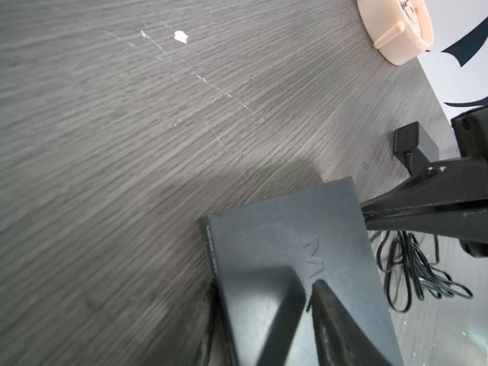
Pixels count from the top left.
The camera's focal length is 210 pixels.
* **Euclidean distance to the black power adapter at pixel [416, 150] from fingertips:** 221 mm
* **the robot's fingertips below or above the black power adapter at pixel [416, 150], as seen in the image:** below
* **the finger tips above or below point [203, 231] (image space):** below
